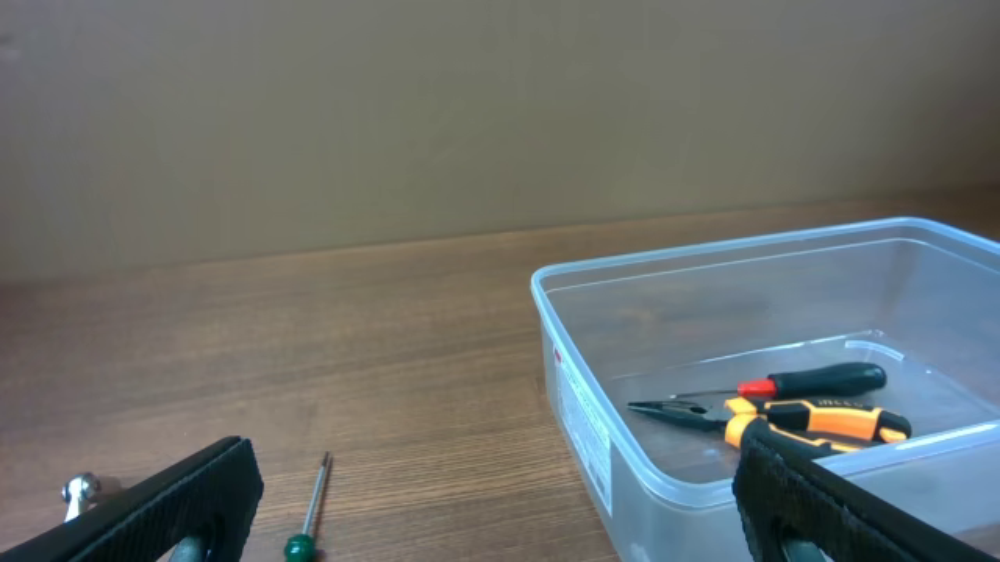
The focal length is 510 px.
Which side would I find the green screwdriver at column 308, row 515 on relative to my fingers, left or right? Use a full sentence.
Measured against the claw, the green screwdriver at column 308, row 515 lies left.
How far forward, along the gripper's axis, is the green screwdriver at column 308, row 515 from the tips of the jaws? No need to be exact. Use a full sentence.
Counting only the direction the gripper points, the green screwdriver at column 308, row 515 is ahead of the jaw tips by 0.13 m.
